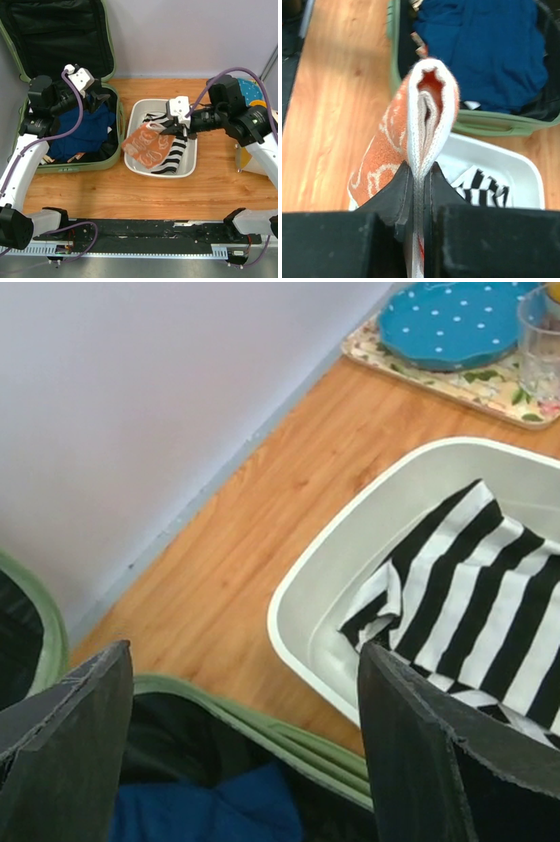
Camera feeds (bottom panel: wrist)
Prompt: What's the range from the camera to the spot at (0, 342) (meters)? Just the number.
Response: 0.483

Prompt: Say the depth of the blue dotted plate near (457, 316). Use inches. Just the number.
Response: 29.7

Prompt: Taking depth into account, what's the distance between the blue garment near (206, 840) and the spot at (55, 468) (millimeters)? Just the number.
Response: 371

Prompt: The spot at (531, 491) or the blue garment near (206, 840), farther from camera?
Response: spot at (531, 491)

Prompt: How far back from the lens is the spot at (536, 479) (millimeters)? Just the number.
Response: 510

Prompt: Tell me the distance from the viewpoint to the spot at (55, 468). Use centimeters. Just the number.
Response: 56.3

